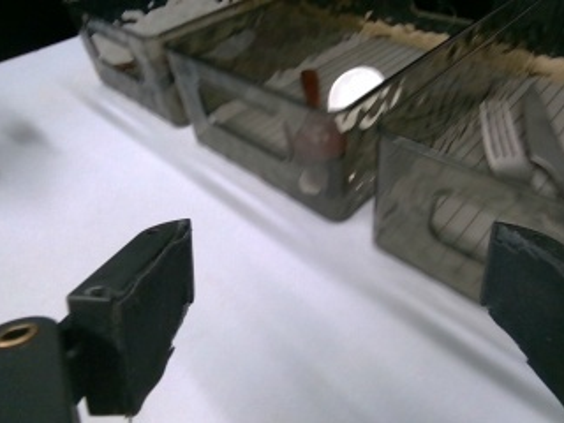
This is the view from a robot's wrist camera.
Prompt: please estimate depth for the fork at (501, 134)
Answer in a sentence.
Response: In this image, the depth of the fork at (501, 134) is roughly 10.6 in.

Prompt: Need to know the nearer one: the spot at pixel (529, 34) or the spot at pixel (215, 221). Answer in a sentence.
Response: Between the spot at pixel (529, 34) and the spot at pixel (215, 221), the lens is nearest to the spot at pixel (215, 221).

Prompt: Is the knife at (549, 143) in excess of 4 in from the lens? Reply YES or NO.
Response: YES

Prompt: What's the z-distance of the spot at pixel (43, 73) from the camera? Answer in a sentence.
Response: The spot at pixel (43, 73) has a depth from the camera of 17.6 in.

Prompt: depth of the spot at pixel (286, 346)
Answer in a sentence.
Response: The spot at pixel (286, 346) is at a depth of 7.1 in.

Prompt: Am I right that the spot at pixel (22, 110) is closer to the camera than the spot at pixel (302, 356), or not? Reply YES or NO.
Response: NO

